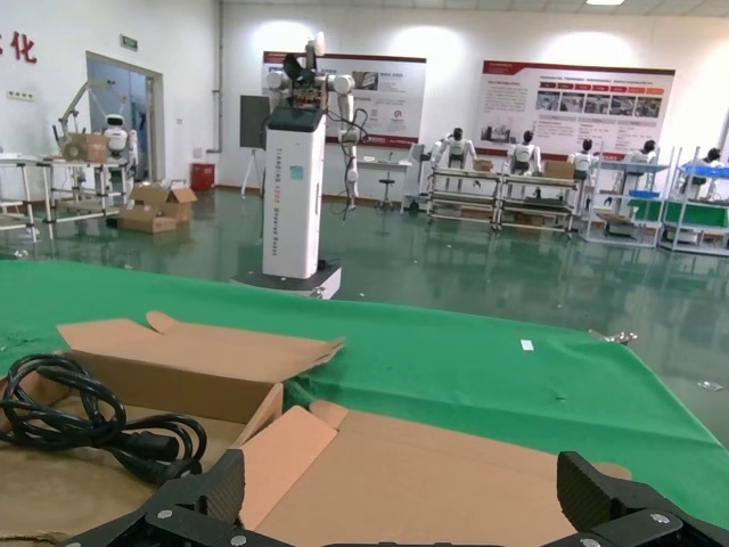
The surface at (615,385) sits 0.59 m from the camera.
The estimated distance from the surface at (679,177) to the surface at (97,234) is 6.70 m.
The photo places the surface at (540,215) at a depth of 5.90 m.
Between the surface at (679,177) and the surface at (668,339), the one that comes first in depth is the surface at (668,339).
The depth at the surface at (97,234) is 4.50 m.
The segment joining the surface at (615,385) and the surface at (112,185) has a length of 5.77 m.
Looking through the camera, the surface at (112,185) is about 5.16 m away.
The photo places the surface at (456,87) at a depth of 6.27 m.
